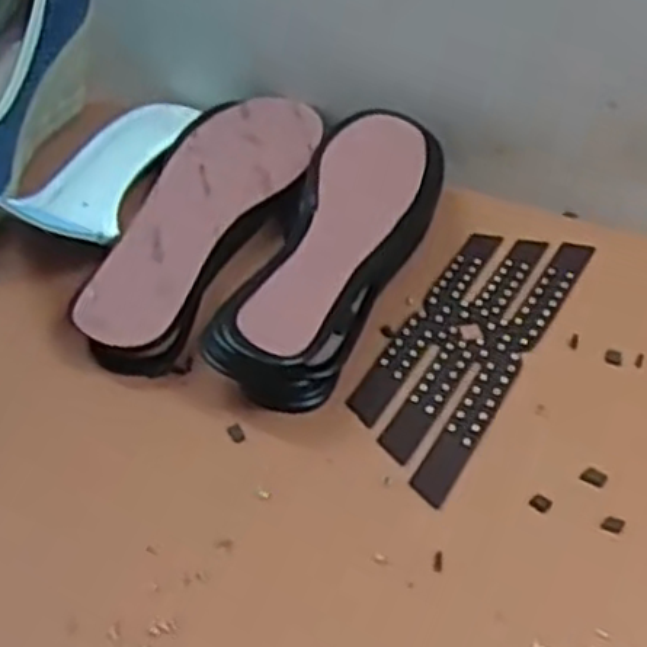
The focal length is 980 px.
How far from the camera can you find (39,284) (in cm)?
53.9

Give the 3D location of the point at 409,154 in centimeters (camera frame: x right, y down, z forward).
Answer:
(5.0, -10.0, 57.8)

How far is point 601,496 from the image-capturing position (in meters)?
0.482

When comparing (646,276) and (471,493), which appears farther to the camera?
(646,276)

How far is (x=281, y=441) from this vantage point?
0.488m

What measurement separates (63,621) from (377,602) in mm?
135

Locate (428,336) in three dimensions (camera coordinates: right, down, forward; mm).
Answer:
(57, 7, 539)

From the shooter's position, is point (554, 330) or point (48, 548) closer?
point (48, 548)

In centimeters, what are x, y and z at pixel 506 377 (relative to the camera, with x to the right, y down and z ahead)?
(9.7, 2.9, 52.6)

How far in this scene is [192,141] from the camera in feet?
1.999

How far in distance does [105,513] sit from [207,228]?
181 millimetres

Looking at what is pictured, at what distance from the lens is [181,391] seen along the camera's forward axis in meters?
0.507

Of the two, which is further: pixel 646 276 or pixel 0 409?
pixel 646 276

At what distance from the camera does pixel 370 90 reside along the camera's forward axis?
0.630m

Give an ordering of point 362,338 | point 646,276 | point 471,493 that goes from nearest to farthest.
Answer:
1. point 471,493
2. point 362,338
3. point 646,276

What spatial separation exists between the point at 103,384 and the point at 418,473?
0.547ft

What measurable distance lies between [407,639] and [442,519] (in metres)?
0.062

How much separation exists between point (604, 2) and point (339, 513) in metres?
0.326

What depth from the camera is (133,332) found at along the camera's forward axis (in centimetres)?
50.7

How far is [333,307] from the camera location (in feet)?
1.629

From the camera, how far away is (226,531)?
0.450 meters

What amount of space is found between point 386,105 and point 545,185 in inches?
4.50

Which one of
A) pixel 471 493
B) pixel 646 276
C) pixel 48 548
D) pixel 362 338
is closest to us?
pixel 48 548
